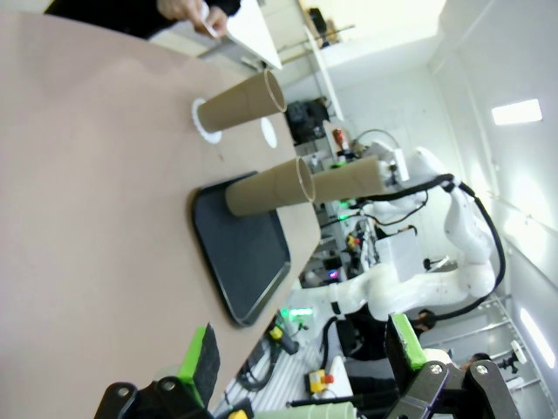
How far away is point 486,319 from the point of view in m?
3.515

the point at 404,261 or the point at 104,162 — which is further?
the point at 404,261

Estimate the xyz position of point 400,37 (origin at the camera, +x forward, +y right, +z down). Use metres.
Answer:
(3.190, 1.440, -2.100)

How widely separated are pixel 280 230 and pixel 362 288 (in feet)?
1.356

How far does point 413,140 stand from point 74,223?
494.2 cm

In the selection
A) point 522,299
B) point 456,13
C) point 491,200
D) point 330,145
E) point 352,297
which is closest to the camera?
point 352,297

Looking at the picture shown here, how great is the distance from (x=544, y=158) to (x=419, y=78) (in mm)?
2533

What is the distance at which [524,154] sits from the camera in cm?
261.6

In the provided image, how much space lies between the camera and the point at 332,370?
1.177 meters

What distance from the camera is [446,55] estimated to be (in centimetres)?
353.1

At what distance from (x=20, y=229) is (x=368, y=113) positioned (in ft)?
16.195

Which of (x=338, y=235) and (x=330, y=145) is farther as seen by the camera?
(x=338, y=235)

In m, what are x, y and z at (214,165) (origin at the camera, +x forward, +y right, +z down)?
(0.614, -0.127, -0.097)

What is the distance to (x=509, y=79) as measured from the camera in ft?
7.835

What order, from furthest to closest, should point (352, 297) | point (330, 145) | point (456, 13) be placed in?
point (456, 13) > point (330, 145) > point (352, 297)

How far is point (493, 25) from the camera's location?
220.9 centimetres

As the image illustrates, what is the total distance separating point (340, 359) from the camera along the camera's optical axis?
1.313m

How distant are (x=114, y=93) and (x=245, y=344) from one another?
0.468 metres

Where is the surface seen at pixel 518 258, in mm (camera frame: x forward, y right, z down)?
(3219, 3046, 563)

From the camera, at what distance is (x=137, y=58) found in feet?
1.480

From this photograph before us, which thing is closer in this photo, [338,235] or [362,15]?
[338,235]

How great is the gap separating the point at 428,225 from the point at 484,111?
1869mm

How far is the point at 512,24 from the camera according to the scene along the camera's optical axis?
6.317ft
